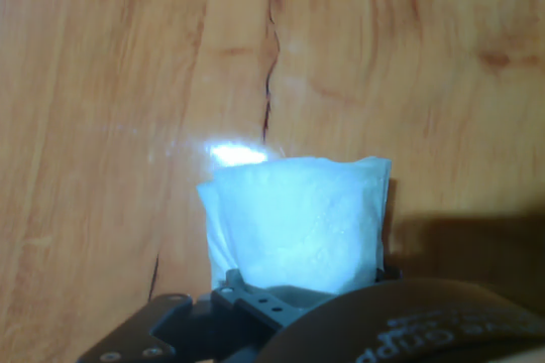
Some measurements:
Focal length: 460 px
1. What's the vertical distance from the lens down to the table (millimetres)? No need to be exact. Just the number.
311
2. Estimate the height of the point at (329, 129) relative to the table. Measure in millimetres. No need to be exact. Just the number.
0
